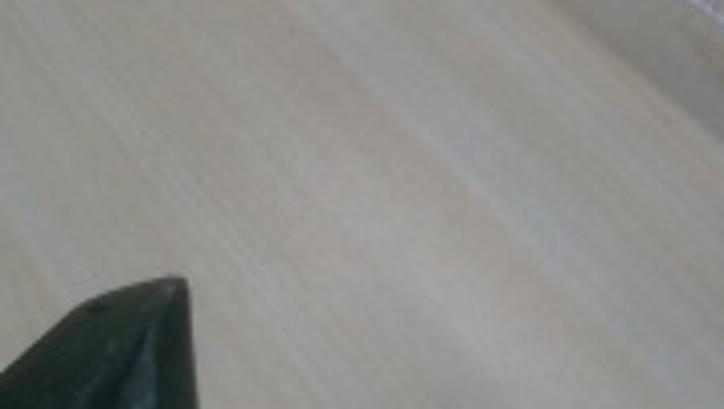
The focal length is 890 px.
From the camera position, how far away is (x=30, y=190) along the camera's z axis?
0.200m

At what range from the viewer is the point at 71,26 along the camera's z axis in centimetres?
22.6

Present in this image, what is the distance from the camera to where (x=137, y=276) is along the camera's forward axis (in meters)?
0.184

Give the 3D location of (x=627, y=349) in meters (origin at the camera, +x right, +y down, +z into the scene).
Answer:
(0.050, 0.027, 0.162)

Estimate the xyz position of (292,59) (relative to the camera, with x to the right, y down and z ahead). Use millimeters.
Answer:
(-16, -34, 213)

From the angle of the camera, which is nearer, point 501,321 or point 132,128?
point 501,321

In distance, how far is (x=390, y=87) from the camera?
20.5cm

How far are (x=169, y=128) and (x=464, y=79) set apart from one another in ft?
0.220

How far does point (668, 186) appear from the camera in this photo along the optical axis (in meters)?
0.182

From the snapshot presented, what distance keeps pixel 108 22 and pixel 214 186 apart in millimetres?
59

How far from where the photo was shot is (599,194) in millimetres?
182

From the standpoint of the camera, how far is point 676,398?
156mm

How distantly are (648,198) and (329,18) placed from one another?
8.9cm

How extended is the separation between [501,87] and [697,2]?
0.175 ft

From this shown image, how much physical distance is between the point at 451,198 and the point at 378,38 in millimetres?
49

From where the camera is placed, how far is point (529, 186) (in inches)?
7.31

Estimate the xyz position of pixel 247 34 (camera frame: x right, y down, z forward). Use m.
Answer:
(-0.027, -0.040, 0.219)

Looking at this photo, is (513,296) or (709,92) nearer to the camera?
(513,296)

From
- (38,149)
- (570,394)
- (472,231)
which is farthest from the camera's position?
(38,149)

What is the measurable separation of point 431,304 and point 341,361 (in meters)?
0.021

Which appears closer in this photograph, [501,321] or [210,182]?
[501,321]

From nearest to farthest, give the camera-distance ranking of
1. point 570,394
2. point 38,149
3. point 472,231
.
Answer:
1. point 570,394
2. point 472,231
3. point 38,149

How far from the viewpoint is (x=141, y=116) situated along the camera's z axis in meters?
0.208
